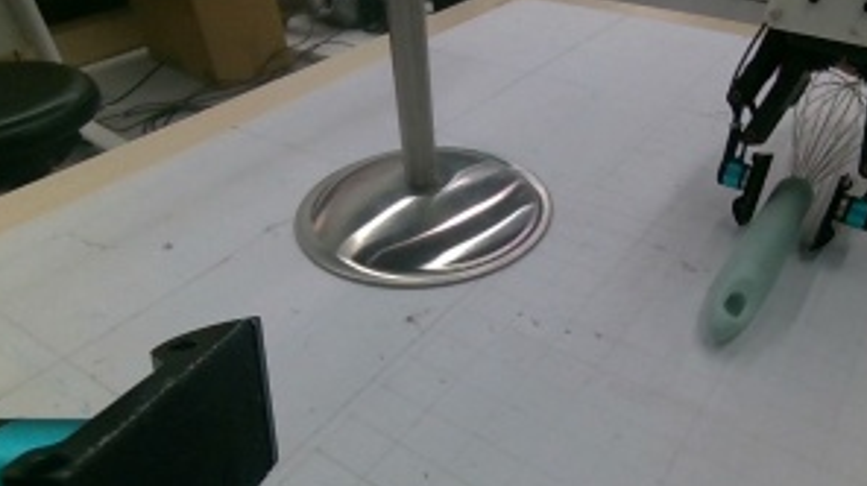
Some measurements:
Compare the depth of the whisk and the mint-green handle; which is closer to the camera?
mint-green handle
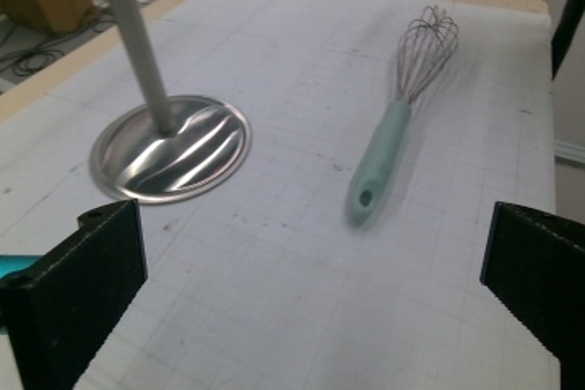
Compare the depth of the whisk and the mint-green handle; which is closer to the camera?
mint-green handle
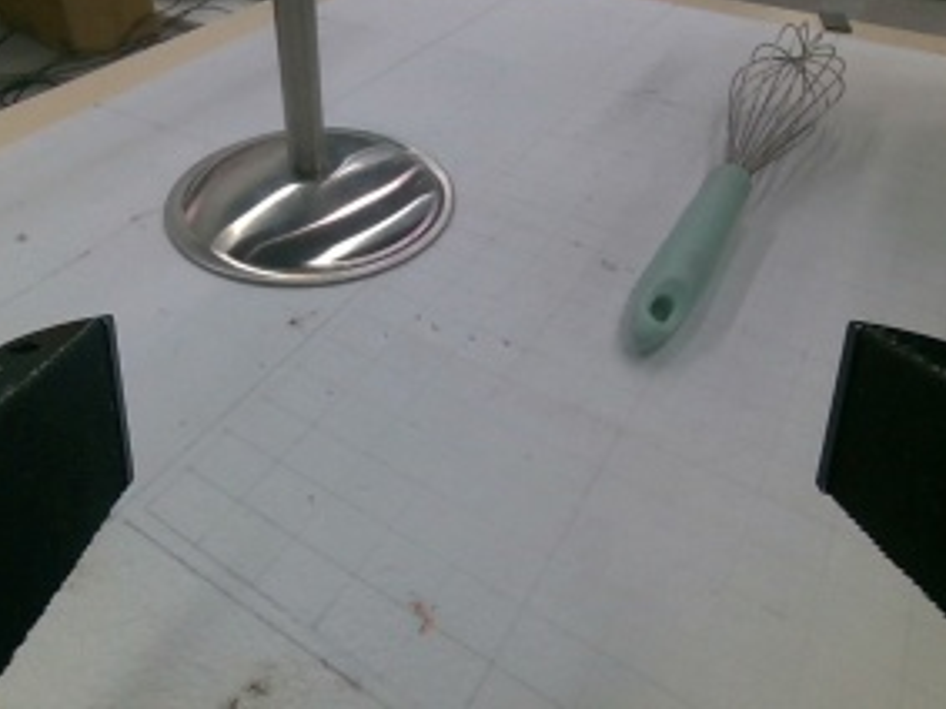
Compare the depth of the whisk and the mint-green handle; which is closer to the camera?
mint-green handle
